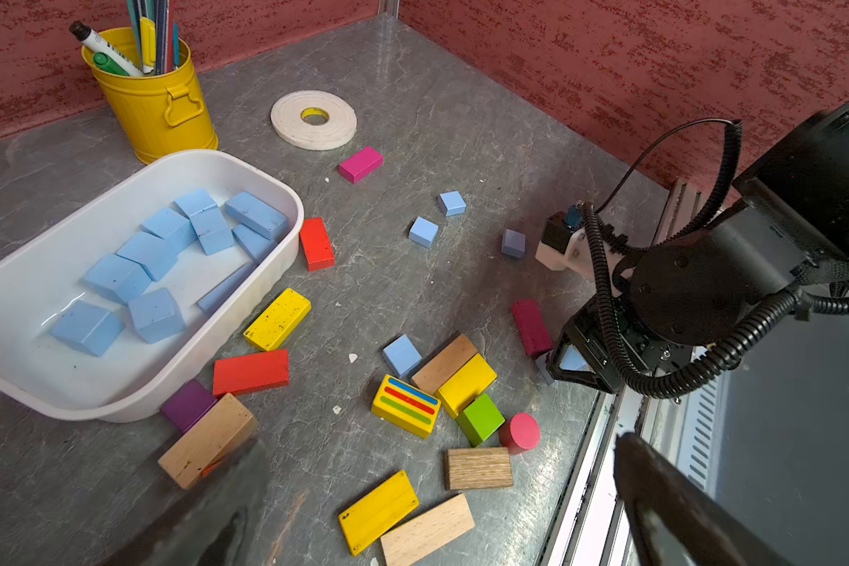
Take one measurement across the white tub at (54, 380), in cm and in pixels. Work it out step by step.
Actual size ≈ 17.5 cm
Edges: (79, 210), (191, 378)
Apparent size = √((191 - 79)² + (378 - 210)²) = 202 px
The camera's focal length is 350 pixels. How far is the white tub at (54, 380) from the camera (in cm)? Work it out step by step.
Depth = focal length × actual size / apparent size = 350 × 17.5 / 202 = 30.3 cm
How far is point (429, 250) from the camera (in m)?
0.456
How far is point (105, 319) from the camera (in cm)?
30.0
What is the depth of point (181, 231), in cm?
36.4
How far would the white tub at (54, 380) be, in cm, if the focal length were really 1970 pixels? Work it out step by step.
Depth = focal length × actual size / apparent size = 1970 × 17.5 / 202 = 170.7 cm
